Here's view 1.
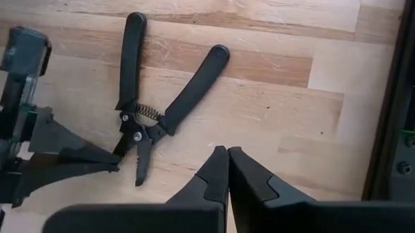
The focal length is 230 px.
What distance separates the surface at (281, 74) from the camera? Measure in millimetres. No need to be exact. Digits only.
201
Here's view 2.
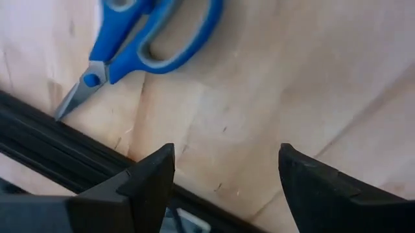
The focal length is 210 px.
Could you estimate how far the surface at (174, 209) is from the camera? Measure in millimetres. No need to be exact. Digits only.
194
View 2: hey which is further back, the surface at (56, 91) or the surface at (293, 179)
surface at (56, 91)
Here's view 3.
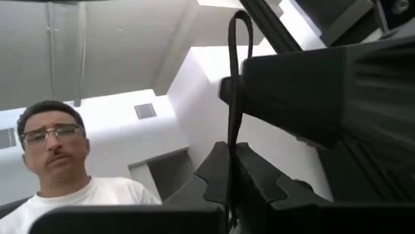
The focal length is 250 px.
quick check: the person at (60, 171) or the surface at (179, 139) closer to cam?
person at (60, 171)
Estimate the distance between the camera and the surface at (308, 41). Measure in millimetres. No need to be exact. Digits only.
2729
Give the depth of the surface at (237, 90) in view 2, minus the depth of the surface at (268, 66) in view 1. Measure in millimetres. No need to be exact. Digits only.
-66
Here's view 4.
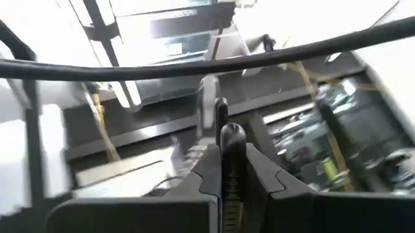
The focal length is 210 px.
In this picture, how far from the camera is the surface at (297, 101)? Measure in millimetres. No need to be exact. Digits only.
3928
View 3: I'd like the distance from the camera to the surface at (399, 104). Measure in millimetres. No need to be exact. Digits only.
87
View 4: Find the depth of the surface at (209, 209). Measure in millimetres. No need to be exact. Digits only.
35
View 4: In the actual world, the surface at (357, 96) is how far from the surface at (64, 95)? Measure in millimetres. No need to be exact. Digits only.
4931
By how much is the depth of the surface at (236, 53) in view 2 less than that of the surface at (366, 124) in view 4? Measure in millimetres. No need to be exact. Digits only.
3593
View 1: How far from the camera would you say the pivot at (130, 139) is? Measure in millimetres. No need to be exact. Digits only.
223
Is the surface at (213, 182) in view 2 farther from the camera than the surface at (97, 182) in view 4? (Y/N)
N
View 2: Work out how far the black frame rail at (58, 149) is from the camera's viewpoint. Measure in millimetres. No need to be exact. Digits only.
209
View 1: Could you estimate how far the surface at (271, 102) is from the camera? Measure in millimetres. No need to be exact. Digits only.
204
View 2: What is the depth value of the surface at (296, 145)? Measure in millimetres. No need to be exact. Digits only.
146
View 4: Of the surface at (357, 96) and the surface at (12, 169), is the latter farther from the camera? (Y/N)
N
